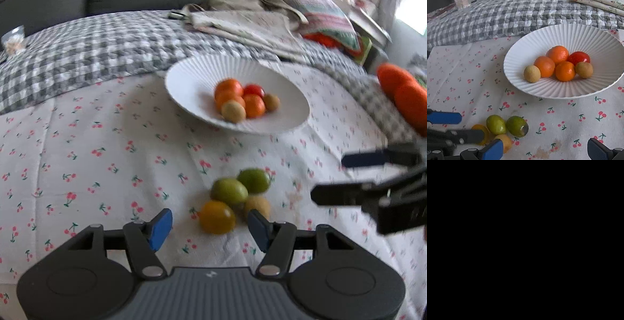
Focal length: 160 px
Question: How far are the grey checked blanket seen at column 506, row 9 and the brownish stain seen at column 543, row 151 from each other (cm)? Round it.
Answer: 40

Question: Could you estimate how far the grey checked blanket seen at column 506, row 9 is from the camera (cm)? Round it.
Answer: 45

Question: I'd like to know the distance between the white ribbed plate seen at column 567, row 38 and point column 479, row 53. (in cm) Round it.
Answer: 23

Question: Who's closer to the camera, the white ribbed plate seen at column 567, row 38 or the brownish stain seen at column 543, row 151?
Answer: brownish stain

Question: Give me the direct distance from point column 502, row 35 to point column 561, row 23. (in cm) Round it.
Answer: 16

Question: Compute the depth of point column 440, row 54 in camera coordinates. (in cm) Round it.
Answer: 51

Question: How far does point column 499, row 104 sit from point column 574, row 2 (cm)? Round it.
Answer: 34

